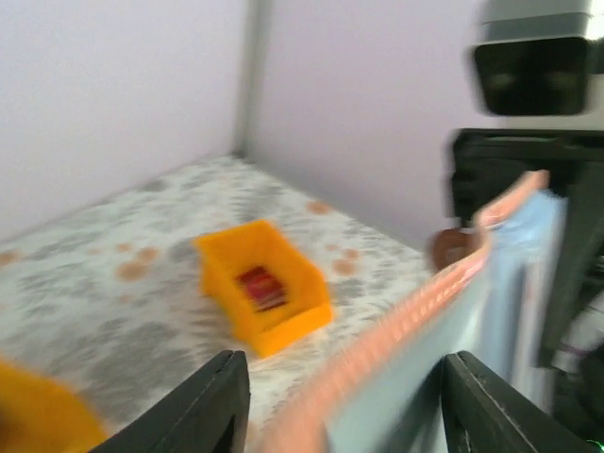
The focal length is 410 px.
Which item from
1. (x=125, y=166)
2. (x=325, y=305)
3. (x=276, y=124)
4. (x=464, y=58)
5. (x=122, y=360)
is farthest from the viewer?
(x=276, y=124)

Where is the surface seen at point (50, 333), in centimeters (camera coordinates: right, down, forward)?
(-29.4, 12.6, 50.4)

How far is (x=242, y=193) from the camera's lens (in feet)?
2.669

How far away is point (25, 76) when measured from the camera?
529 millimetres

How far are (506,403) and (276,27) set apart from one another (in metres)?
0.857

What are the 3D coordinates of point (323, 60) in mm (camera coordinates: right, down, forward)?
(42, -321, 789)

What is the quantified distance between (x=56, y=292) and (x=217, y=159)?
1.446 ft

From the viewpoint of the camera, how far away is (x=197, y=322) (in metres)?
0.551

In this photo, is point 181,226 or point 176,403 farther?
point 181,226

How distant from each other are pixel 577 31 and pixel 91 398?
20.27 inches

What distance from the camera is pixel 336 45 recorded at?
0.762 metres

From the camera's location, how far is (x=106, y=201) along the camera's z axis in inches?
28.35

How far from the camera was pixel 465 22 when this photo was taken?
0.634 metres

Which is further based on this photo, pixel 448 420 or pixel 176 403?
pixel 448 420

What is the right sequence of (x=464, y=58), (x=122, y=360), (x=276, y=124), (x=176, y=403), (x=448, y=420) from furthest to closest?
(x=276, y=124), (x=464, y=58), (x=122, y=360), (x=448, y=420), (x=176, y=403)

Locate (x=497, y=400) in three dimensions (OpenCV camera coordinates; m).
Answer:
(0.032, 0.029, 0.065)

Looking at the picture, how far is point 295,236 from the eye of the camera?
737mm

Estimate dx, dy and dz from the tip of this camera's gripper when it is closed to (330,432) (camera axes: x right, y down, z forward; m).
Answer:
(-0.006, -0.002, -0.032)

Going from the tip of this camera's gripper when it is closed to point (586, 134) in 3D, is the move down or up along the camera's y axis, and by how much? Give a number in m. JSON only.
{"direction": "up", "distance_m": 0.074}

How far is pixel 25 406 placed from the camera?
0.396 meters

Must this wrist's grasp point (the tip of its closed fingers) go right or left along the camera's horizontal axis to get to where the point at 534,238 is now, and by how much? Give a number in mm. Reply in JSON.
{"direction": "right", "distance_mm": 59}

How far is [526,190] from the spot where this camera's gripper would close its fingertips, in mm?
99

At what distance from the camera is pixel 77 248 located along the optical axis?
621 mm

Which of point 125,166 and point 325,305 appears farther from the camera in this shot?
point 125,166

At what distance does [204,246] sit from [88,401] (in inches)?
8.53

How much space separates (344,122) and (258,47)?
23.6 cm

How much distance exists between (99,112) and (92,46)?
96 mm
